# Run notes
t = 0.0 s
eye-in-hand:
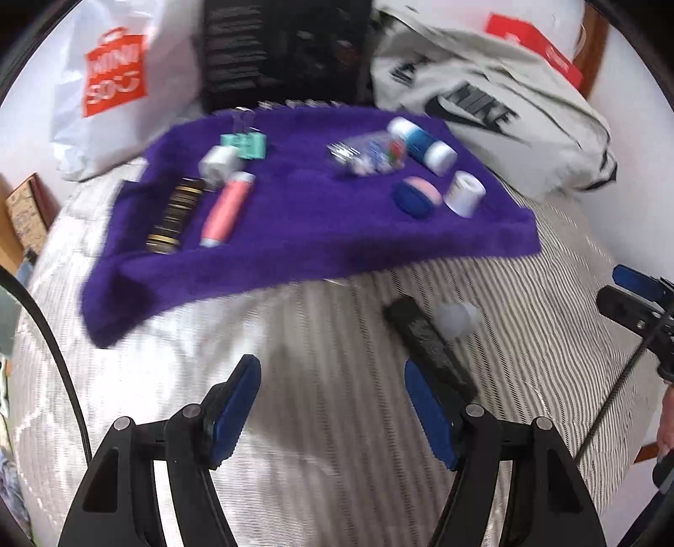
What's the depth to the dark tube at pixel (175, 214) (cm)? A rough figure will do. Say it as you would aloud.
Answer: seventeen centimetres
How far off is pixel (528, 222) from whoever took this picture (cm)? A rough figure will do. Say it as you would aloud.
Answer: seventeen centimetres
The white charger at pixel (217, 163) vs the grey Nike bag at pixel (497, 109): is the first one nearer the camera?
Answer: yes
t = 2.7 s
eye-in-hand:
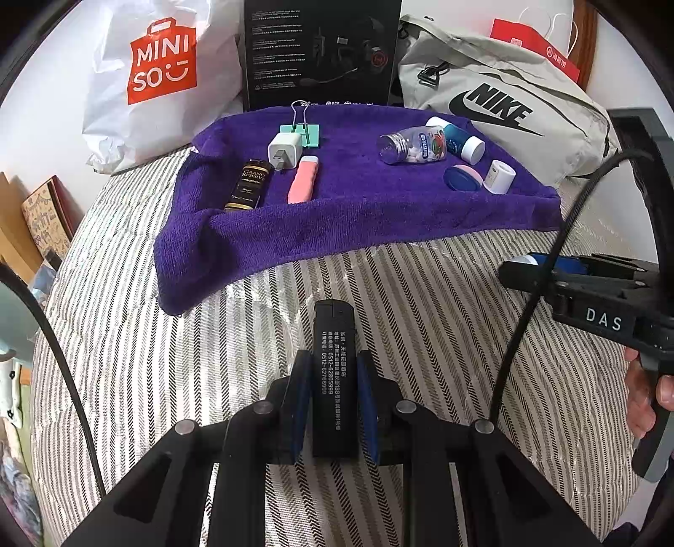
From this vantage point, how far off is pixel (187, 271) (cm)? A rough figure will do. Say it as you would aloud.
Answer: twelve centimetres
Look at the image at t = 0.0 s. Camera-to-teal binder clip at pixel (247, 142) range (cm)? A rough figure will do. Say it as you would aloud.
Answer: twenty-one centimetres
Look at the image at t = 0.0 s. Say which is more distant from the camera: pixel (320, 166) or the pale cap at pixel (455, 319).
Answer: pixel (320, 166)
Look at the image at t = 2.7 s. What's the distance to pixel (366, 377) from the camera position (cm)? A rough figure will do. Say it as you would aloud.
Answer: ten centimetres
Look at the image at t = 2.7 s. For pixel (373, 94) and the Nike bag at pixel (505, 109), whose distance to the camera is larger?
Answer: pixel (373, 94)
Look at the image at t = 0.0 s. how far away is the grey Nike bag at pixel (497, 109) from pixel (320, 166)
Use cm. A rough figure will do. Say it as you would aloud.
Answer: twenty-four centimetres
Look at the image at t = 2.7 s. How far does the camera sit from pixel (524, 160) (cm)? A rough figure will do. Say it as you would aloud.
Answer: twenty-seven centimetres
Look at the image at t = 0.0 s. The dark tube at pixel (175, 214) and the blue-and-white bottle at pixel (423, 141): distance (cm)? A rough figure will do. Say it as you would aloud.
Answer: twenty-four centimetres
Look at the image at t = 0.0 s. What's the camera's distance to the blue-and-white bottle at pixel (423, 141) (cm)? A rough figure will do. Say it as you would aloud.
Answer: twenty-three centimetres
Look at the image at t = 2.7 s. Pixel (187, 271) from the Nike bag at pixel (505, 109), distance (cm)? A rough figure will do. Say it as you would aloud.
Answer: forty-one centimetres
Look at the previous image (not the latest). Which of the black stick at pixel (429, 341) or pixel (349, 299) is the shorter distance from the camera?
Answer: the black stick at pixel (429, 341)
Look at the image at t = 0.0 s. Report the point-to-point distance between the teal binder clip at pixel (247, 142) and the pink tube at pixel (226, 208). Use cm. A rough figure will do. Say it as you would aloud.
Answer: nine centimetres
